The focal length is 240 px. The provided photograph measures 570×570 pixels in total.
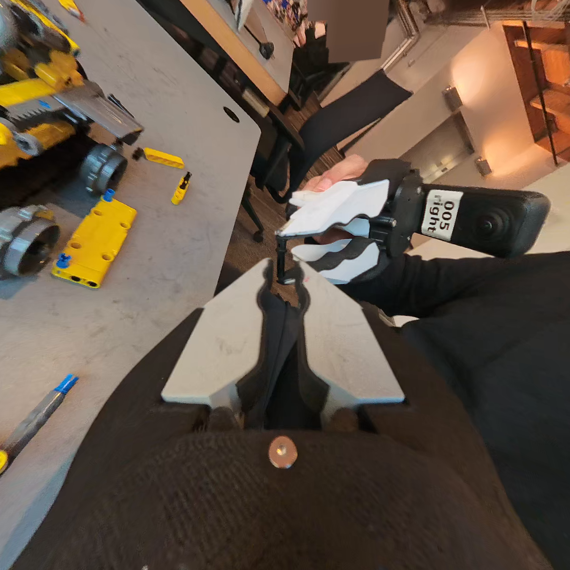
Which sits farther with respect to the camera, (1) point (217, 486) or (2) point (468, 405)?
(2) point (468, 405)

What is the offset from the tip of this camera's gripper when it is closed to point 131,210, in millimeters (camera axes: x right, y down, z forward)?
(-117, -42, 31)

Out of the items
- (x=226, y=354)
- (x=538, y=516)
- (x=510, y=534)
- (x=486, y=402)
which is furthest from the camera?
(x=486, y=402)

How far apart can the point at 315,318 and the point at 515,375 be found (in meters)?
0.24

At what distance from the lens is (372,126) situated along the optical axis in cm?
496.1

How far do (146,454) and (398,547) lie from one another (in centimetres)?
5.1

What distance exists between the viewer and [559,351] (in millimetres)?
213

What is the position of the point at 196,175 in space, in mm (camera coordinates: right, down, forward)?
(-102, -126, 274)

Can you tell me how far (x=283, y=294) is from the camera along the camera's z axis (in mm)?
1445

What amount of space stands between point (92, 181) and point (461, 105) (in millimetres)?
6206

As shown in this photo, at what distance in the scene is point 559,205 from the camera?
7.345ft

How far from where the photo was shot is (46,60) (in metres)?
0.13

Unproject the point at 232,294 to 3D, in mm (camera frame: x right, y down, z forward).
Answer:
(-22, 4, 102)

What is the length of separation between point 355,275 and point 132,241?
0.17 m

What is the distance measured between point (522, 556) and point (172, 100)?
44.4 cm

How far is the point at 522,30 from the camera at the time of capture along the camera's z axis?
11.532ft

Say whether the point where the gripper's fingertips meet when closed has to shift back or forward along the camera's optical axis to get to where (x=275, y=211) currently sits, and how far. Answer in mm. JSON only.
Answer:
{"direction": "forward", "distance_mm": 1758}

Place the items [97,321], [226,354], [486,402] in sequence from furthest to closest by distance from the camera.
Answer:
1. [486,402]
2. [97,321]
3. [226,354]

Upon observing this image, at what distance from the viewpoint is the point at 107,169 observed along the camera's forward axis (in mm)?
158

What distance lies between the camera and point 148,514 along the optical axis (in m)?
0.04

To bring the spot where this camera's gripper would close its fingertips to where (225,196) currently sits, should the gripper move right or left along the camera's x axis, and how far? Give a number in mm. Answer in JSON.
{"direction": "left", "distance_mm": 73}

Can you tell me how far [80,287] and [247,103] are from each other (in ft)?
1.96

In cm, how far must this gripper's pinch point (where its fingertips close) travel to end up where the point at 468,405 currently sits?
22.6

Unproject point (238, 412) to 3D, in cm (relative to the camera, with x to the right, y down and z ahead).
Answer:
(-1.4, 3.9, 7.2)

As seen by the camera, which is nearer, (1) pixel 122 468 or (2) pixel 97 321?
(1) pixel 122 468

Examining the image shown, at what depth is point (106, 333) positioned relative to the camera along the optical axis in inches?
5.50

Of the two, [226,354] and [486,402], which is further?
[486,402]
